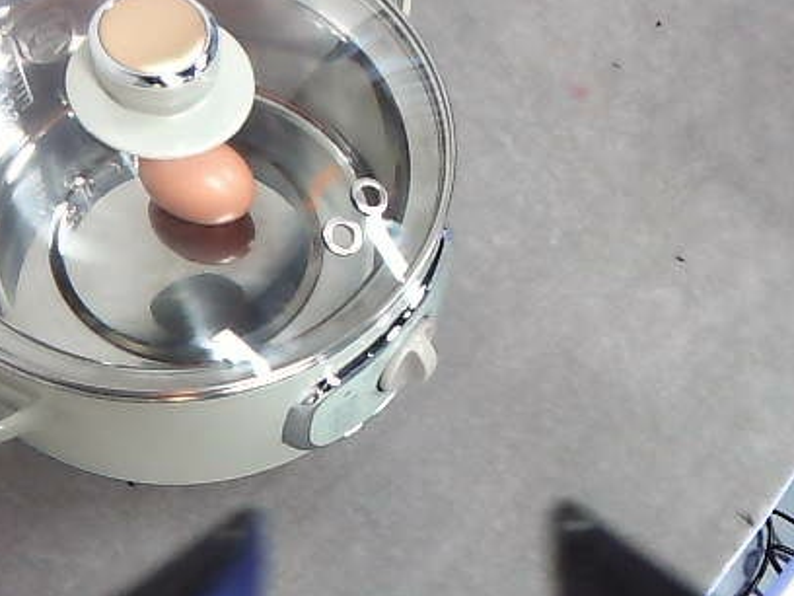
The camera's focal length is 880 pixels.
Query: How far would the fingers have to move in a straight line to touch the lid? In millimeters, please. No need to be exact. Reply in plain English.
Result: The distance separating the lid from the fingertips is 361 mm.
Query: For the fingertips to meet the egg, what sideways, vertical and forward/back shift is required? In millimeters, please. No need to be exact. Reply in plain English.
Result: My fingers reach the egg once I move 91 mm left, 5 mm up and 278 mm forward.
